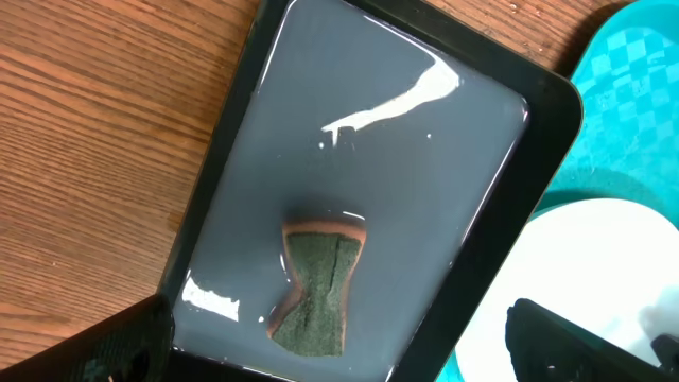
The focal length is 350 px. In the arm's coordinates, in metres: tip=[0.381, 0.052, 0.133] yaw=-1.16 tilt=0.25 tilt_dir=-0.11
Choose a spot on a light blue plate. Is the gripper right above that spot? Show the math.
Light blue plate: pixel (621, 163)
Spot straight below the gripper: (314, 194)
Gap right in the image ≈ 0.223 m
Gap up in the image ≈ 0.017 m
Image right, in the arm's axes = (cos(yaw), sin(yaw)) = (cos(-1.16), sin(-1.16)) = (0.399, -0.917)
Image up, in the arm's axes = (-sin(yaw), cos(yaw)) = (0.917, 0.399)
Move = gap right × image right + gap up × image up = 0.223 × (0.399, -0.917) + 0.017 × (0.917, 0.399) = (0.105, -0.198) m
New position = tip + move = (0.381, 0.052) + (0.105, -0.198) = (0.486, -0.146) m
Distance to move = √(0.105² + (-0.198)²) = 0.224 m
Lined up (within 0.02 m)? 0.224 ≥ 0.02, so no
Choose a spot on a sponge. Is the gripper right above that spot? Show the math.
Sponge: pixel (324, 243)
Spot straight below the gripper: (314, 194)
Gap right in the image ≈ 0.005 m
Gap up in the image ≈ -0.024 m
Image right, in the arm's axes = (cos(yaw), sin(yaw)) = (cos(-1.16), sin(-1.16)) = (0.399, -0.917)
Image up, in the arm's axes = (-sin(yaw), cos(yaw)) = (0.917, 0.399)
Move = gap right × image right + gap up × image up = 0.005 × (0.399, -0.917) + (-0.024) × (0.917, 0.399) = (-0.020, -0.014) m
New position = tip + move = (0.381, 0.052) + (-0.020, -0.014) = (0.361, 0.038) m
Distance to move = √((-0.020)² + (-0.014)²) = 0.024 m
Lined up (within 0.02 m)? 0.024 ≥ 0.02, so no
